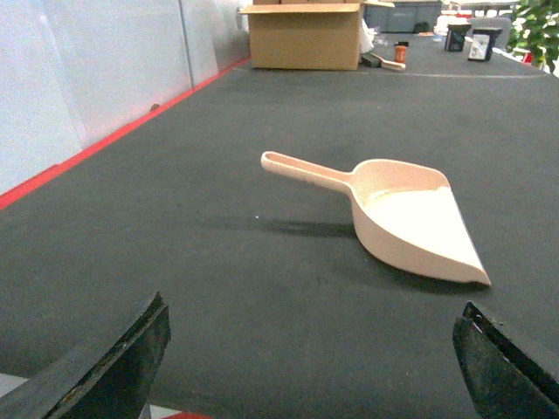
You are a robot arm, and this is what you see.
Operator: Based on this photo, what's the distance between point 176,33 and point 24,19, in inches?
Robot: roughly 24.6 in
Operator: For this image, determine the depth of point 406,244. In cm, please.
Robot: roughly 39.5 cm
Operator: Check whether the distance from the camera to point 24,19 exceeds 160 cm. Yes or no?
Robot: no
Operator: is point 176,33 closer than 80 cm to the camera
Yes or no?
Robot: no
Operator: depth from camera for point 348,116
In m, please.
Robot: roughly 0.962 m
